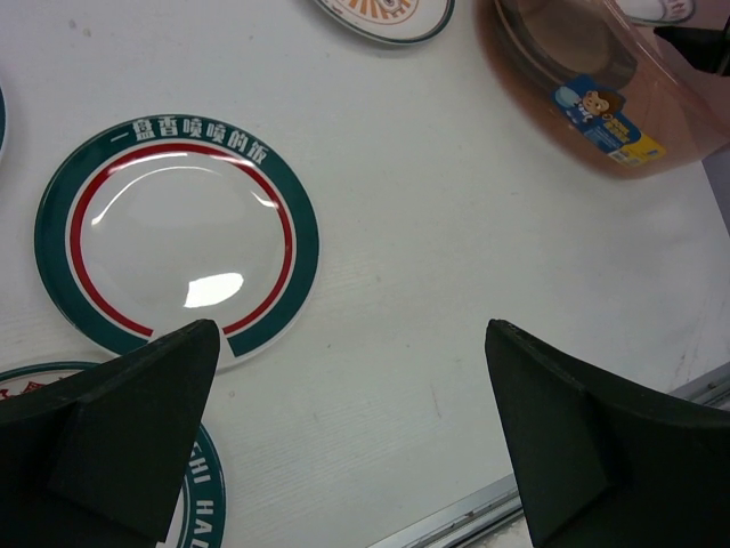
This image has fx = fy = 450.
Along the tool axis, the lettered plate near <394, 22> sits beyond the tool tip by 43.9 cm.
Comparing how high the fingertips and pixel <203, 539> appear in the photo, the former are higher.
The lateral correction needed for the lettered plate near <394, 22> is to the right.
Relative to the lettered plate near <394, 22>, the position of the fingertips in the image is lower.
